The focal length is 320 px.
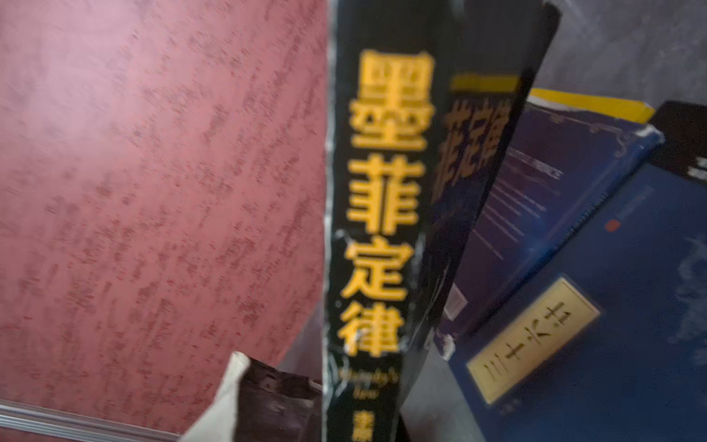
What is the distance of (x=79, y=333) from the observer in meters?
0.62

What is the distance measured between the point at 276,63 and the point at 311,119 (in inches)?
3.80

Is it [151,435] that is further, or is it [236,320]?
[151,435]

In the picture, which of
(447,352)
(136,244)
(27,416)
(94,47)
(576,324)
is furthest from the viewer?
(27,416)

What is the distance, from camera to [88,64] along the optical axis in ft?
1.51

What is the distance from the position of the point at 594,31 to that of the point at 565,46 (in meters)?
0.03

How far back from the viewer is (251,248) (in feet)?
2.06

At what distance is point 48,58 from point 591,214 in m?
0.67

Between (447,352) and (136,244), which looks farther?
(136,244)

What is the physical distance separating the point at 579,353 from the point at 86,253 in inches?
28.60

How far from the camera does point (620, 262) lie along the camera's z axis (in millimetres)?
189

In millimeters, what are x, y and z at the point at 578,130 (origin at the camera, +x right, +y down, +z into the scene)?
(170, -63, 246)

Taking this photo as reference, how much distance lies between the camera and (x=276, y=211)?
60.8cm

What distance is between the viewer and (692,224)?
17.0 centimetres

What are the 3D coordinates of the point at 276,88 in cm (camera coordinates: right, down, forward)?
(-12.7, -20.1, 52.9)

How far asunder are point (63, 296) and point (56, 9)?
458 millimetres

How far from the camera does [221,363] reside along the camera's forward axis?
28.58 inches

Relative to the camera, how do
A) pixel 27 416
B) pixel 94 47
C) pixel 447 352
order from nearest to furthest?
pixel 447 352, pixel 94 47, pixel 27 416

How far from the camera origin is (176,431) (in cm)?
78.6

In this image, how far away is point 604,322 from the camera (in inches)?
7.25

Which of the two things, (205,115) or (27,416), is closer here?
(205,115)

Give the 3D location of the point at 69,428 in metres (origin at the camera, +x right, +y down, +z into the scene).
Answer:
(-0.649, 0.441, 0.680)

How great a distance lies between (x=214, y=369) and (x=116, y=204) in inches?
16.22
